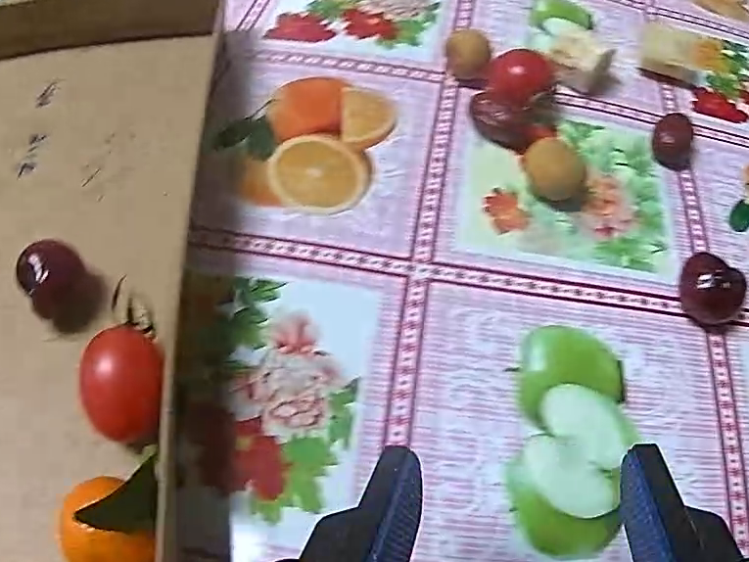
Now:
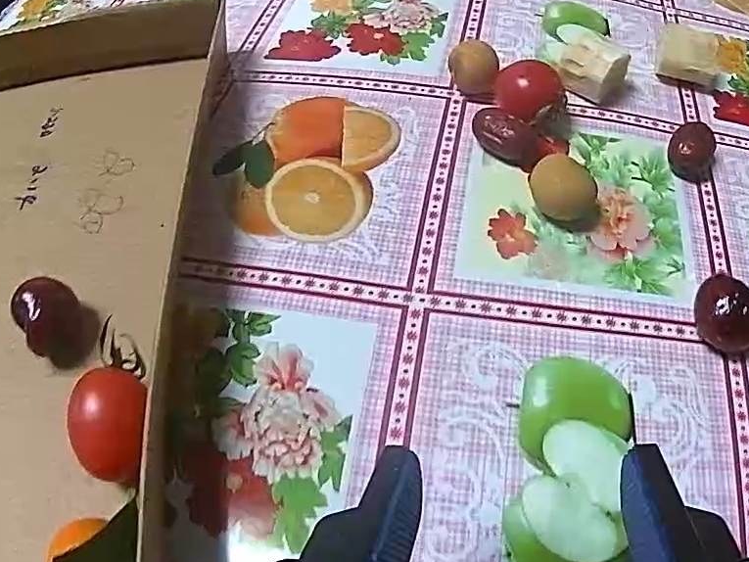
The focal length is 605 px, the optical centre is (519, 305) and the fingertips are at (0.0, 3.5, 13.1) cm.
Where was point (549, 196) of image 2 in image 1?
[541, 178]
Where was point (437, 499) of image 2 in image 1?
[443, 457]
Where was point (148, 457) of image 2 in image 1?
[168, 415]
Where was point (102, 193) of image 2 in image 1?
[104, 162]
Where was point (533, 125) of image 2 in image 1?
[525, 111]
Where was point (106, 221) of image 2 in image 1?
[109, 190]
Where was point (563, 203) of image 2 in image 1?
[554, 184]
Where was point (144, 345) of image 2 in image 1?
[158, 307]
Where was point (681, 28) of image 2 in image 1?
[662, 26]
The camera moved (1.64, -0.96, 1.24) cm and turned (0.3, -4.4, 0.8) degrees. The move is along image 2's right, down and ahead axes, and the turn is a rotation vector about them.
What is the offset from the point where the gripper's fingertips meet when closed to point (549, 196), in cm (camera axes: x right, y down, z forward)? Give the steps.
Match in image 1: (541, 178)
Lens distortion: small
Without the rotation = (541, 178) rotated by (-0.3, 4.4, -0.8) degrees = (586, 180)
Parallax in x = 586 - 549 = 37 px
Pixels from centre = 586 - 519 = 67 px
Depth = (focal length * move right - pixels from centre * move ahead) / parallax = (605 * 1.64 - 67 * 1.24) / 37 = (992.2 - 83.08) / 37 = 909.12 / 37 = 24.6 cm
Right of the camera = (x - centre x) * depth / focal length = (549 - 519) * 24.6 / 605 = 1.2 cm
Down from the camera = (y - centre y) * depth / focal length = (196 - 305) * 24.6 / 605 = -4.4 cm
Offset = (right, down, depth) - fingertips = (1.2, -4.4, 24.6) - (0.0, 3.5, 13.1) = (1.2, -7.9, 11.5) cm
If I closed now, would that point be between the fingertips? no
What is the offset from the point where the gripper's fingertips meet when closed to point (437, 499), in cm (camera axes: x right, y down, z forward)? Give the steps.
Match in image 1: (443, 457)
Lens distortion: small
Without the rotation = (443, 457) rotated by (-0.3, 4.4, -0.8) degrees = (492, 460)
Parallax in x = 492 - 437 = 55 px
Pixels from centre = 492 - 519 = -27 px
Depth = (focal length * move right - pixels from centre * move ahead) / parallax = (605 * 1.64 - (-27) * 1.24) / 55 = (992.2 - (-33.48)) / 55 = 1025.68 / 55 = 18.6 cm
Right of the camera ≈ -2.7 cm
Down from the camera ≈ 6.3 cm
Offset = (right, down, depth) - fingertips = (-2.7, 6.3, 18.6) - (0.0, 3.5, 13.1) = (-2.7, 2.8, 5.5) cm
If I closed now, would that point be between the fingertips? no
